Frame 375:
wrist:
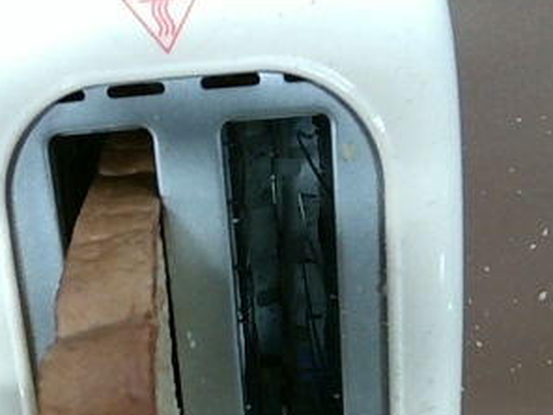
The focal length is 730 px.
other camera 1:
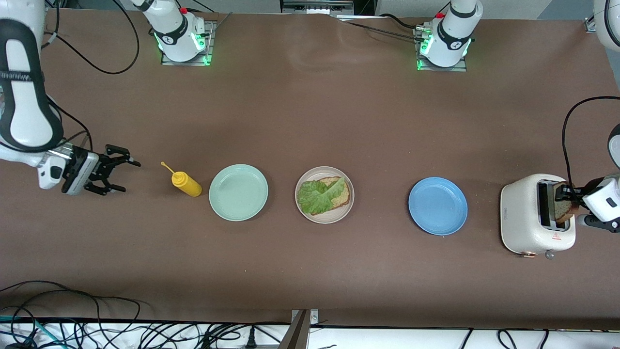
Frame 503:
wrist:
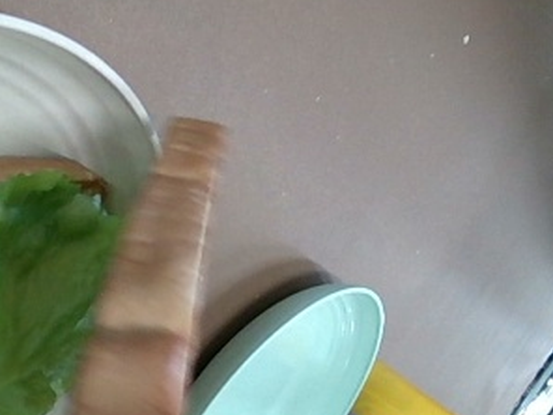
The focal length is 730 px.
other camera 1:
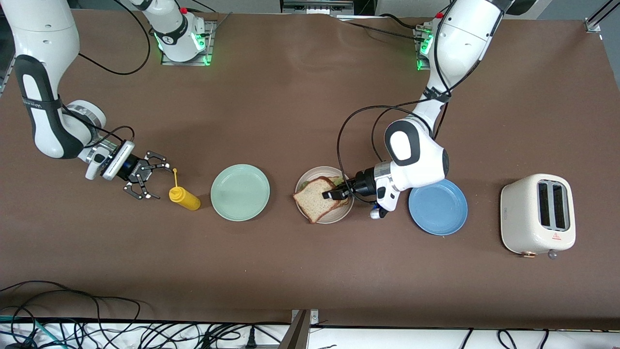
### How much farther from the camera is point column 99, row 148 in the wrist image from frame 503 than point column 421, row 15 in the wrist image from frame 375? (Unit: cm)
7.1 cm

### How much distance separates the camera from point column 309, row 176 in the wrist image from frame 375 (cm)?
18.3 cm

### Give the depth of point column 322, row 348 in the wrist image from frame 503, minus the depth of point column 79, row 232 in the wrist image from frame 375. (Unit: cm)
32.1 cm

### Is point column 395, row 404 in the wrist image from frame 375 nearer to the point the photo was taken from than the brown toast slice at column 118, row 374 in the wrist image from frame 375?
no

